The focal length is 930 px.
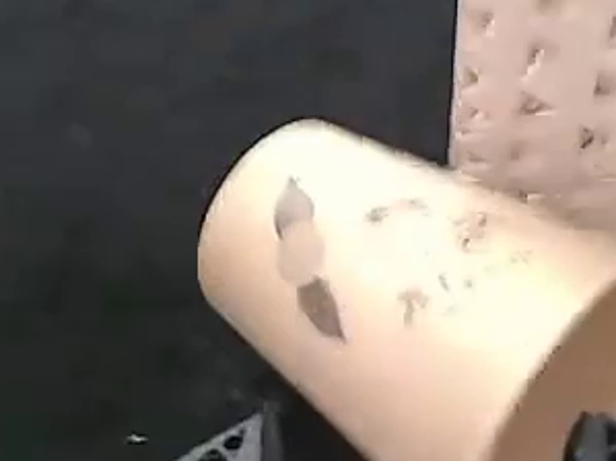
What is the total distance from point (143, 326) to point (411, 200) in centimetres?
9.5

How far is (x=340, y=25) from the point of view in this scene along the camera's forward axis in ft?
0.977

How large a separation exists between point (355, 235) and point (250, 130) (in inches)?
4.03

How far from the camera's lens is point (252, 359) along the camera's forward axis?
24.0 cm

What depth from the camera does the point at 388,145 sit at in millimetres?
271

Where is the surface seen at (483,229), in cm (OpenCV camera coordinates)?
(3.3, 0.0, 17.6)

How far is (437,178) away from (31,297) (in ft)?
0.398

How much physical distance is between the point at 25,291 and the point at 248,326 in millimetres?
80

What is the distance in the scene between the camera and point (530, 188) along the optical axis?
0.708 ft

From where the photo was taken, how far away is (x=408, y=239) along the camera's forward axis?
17.9cm

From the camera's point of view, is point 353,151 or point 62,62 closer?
point 353,151

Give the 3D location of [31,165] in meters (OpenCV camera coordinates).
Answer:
(-0.080, -0.019, 0.280)

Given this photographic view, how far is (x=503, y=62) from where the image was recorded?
19.4 centimetres

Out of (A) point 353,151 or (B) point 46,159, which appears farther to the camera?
(B) point 46,159

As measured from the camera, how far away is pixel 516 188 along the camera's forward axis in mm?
219

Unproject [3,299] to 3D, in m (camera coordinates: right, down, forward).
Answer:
(-0.082, 0.019, 0.256)

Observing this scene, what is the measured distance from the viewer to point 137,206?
0.269m

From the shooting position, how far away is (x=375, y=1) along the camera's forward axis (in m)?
0.302

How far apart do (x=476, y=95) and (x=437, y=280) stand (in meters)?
0.056
